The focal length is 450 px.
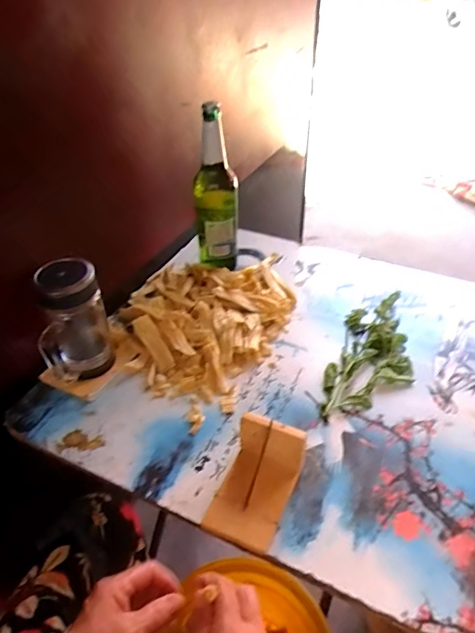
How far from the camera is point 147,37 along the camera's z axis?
2.477ft

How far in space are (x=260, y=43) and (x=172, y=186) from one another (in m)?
0.466

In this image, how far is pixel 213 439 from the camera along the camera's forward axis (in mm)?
568

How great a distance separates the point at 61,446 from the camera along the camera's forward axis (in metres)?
0.572

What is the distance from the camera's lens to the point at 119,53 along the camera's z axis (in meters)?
0.709

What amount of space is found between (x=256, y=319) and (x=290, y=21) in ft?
2.977

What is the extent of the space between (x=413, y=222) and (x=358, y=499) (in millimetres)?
1898

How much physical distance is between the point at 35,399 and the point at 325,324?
451 mm

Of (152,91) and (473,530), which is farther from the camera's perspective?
(152,91)

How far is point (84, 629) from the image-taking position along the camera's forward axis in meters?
0.371

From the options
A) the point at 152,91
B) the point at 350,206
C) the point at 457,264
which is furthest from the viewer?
the point at 350,206

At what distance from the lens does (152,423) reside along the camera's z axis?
0.597 m

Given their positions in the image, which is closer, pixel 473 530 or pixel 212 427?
pixel 473 530

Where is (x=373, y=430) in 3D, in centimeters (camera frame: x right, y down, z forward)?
(17.3, 14.5, 57.0)

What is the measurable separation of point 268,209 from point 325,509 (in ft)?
3.559

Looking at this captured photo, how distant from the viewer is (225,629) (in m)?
0.351

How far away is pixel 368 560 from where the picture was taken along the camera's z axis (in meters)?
0.449

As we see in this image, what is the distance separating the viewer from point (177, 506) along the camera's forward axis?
50.1 cm

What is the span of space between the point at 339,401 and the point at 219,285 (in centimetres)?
29.2

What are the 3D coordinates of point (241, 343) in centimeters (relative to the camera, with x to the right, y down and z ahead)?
(0.6, 4.0, 67.7)

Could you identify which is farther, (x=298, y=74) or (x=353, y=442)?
(x=298, y=74)

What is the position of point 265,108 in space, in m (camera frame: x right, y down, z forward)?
(0.072, -0.542, 1.166)

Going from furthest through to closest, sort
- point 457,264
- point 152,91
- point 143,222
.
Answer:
point 457,264 → point 143,222 → point 152,91
